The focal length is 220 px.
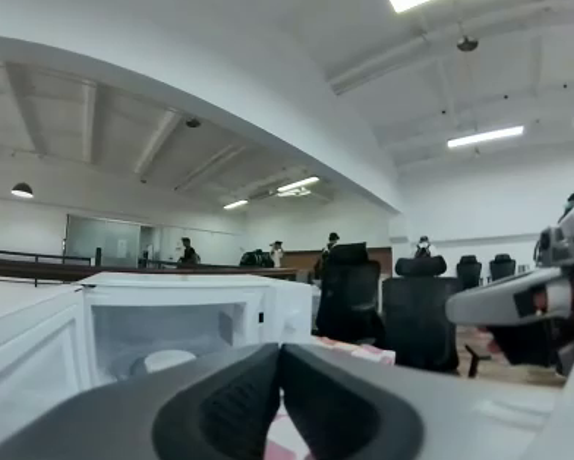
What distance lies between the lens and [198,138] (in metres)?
4.09

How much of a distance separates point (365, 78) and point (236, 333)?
3258mm

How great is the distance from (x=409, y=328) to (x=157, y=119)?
472.5 centimetres

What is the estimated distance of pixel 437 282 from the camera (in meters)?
1.18

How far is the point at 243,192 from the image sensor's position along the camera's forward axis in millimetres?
5995

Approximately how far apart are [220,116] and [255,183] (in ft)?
14.15

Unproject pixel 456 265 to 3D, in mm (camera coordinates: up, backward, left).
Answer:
(-740, -4034, -3572)

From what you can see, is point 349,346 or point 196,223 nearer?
point 349,346

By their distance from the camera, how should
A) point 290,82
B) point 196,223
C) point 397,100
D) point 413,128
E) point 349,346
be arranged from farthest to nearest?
point 196,223
point 413,128
point 397,100
point 290,82
point 349,346

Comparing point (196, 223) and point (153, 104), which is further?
point (196, 223)

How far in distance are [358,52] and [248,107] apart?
187.5 cm

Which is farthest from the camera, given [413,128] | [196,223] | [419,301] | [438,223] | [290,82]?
[196,223]

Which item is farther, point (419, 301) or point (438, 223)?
point (438, 223)

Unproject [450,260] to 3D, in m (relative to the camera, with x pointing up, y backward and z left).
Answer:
(-0.623, -4.121, -3.475)

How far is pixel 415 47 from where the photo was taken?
202.0 cm

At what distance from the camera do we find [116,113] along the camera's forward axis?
311.2 centimetres

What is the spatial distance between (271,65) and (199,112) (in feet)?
3.34

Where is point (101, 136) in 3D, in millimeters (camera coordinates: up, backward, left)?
(2028, -3634, 3930)

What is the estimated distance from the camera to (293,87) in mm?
2126

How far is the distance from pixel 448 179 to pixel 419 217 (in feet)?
3.48

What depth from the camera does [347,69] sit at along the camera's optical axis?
2.49 meters

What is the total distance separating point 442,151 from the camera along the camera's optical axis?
13.125ft

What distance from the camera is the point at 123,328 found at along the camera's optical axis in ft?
1.50
